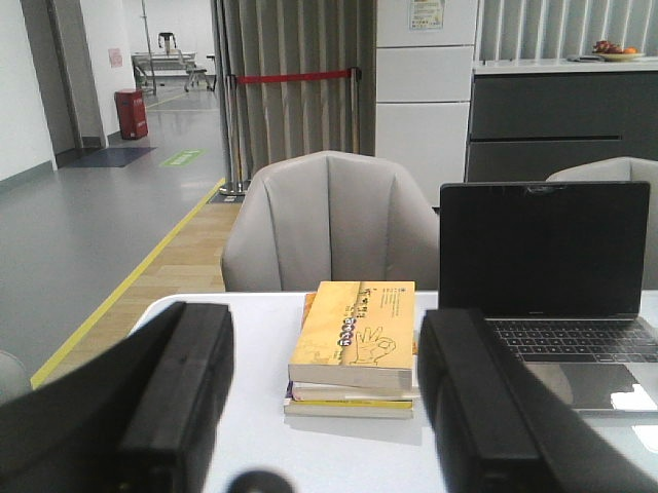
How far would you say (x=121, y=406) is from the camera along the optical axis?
76mm

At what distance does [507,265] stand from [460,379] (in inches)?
28.37

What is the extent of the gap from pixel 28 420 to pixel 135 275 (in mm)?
2844

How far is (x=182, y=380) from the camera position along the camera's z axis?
0.087 m

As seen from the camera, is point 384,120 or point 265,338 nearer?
point 265,338

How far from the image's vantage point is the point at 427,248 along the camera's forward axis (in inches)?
41.35

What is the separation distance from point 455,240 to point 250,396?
1.206 ft

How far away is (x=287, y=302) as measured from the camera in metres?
0.852

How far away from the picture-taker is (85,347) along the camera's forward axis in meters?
2.122

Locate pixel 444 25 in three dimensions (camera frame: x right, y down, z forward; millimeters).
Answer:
(675, -1168, 2985)

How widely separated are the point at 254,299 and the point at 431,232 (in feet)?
1.333

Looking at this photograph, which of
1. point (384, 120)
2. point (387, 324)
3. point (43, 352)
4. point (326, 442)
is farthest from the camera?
point (384, 120)

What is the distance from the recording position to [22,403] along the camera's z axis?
0.234ft

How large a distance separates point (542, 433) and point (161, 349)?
0.065 metres

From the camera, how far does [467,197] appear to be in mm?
743

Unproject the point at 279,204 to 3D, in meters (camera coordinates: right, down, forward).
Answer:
(-0.112, -0.041, 1.110)

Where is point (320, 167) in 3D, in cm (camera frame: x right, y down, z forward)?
(-2.2, -12.7, 114.6)

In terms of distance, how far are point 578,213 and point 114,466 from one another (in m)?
0.779

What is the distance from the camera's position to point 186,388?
0.085 m

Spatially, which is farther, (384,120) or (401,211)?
(384,120)

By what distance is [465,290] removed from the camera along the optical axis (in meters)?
0.773

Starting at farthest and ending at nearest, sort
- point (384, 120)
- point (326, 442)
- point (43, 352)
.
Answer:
point (384, 120) → point (43, 352) → point (326, 442)

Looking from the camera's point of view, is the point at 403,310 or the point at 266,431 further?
the point at 403,310
